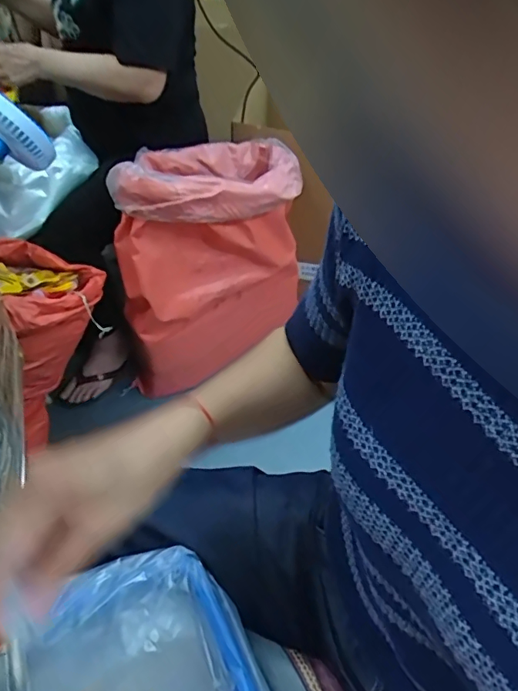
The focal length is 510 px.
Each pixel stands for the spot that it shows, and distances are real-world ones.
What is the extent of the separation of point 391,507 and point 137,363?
3.837 feet

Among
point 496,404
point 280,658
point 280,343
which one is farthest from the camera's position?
point 280,658

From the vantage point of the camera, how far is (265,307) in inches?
51.72

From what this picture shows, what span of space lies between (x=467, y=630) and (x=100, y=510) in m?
0.203

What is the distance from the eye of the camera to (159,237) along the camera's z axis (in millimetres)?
1043

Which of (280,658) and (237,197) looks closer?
(280,658)

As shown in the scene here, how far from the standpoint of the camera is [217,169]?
3.840 ft

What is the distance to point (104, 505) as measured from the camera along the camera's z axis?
30.1 cm

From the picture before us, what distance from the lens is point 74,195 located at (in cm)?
111.5

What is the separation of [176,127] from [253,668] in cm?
110.1

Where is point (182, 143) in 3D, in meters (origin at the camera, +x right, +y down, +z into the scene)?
(-0.185, -0.489, 1.225)

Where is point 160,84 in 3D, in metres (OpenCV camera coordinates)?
(-0.211, -0.560, 1.088)

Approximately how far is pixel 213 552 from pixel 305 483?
136mm

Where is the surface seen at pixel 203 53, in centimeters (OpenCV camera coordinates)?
(-12.6, -66.8, 116.1)

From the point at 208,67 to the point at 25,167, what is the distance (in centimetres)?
48.3

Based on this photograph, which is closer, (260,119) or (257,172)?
(257,172)

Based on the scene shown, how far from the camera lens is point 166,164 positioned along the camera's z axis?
1110 millimetres

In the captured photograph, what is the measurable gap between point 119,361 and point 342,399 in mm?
1122

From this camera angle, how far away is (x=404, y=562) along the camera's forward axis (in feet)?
0.868

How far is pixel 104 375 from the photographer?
1.328 metres

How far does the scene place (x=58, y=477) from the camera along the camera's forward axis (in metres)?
0.299

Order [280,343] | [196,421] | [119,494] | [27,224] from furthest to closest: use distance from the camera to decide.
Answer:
[27,224]
[280,343]
[196,421]
[119,494]

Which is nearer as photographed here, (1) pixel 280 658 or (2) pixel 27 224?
(1) pixel 280 658
